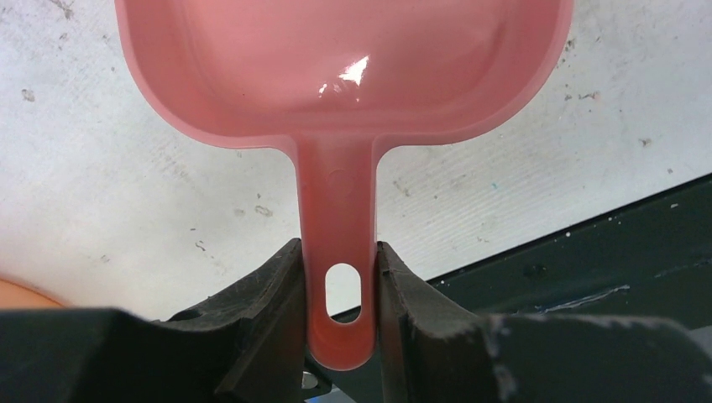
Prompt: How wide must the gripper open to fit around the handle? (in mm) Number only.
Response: 24

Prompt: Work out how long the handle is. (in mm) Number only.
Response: 81

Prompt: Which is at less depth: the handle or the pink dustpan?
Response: handle

